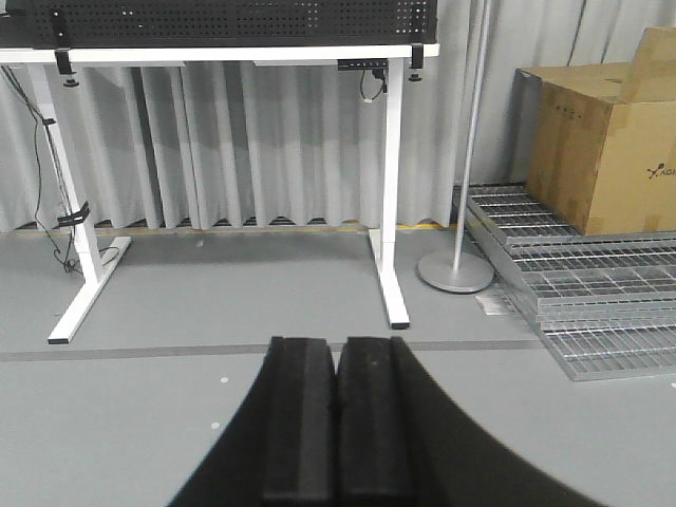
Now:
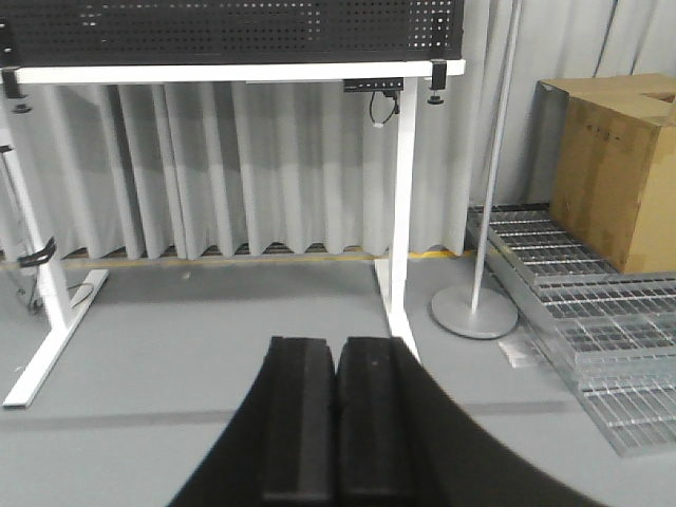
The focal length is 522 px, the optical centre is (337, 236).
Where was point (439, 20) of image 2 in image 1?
[417, 10]
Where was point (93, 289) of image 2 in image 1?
[119, 252]
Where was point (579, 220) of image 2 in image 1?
[549, 191]
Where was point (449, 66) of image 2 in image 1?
[426, 48]
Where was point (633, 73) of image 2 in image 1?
[603, 62]
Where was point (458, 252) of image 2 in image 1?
[445, 224]
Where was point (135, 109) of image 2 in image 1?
[155, 92]
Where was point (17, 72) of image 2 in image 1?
[69, 52]
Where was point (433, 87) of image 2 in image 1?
[413, 66]
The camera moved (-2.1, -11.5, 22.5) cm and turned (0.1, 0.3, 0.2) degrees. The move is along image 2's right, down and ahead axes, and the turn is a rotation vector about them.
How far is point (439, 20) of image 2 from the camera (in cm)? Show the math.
In image 1: (417, 10)
Lens distortion: small
Corrected for the turn = (417, 10) rotated by (-0.1, -0.3, -0.2) degrees = (413, 11)
Disparity in x = 413 − 439 = -26 px
Pixels from centre = 413 − 337 = 76 px
Depth = (focal length × move right − pixels from centre × move ahead) / disparity = (522 × (-2.1) − 76 × 22.5) / (-26) = (-1096.2 − 1710) / (-26) = -2806.2 / (-26) = 107.9 cm
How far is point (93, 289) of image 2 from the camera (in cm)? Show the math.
In image 1: (119, 252)
Lens distortion: small
Corrected for the turn = (119, 252) rotated by (-0.1, -0.3, -0.2) degrees = (116, 254)
Disparity in y = 254 − 289 = -35 px
Pixels from centre = 254 − 236 = 18 px
Depth = (focal length × move down − pixels from centre × move ahead) / disparity = (522 × (-11.5) − 18 × 22.5) / (-35) = (-6003 − 405) / (-35) = -6408 / (-35) = 183.1 cm
